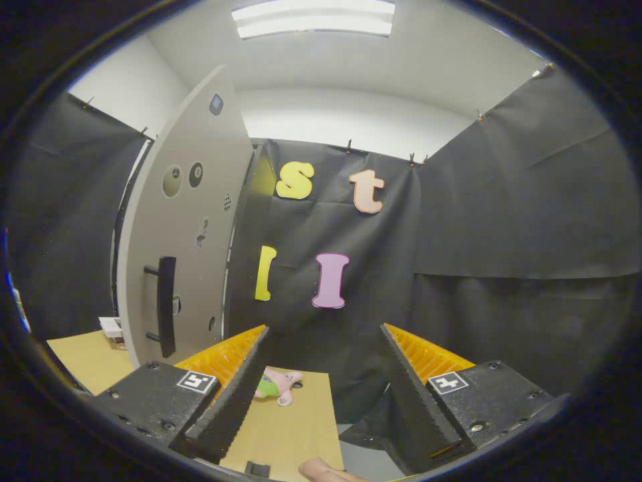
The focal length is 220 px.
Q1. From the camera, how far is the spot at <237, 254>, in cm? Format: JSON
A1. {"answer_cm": 52.9}

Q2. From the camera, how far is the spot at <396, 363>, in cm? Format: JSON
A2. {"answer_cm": 10.0}

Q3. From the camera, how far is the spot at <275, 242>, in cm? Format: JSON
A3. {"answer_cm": 102.8}

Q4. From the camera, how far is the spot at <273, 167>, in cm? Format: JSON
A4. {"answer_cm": 104.0}

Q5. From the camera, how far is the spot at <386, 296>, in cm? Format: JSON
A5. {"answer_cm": 98.6}

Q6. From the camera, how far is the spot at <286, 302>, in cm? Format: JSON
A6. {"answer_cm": 99.9}

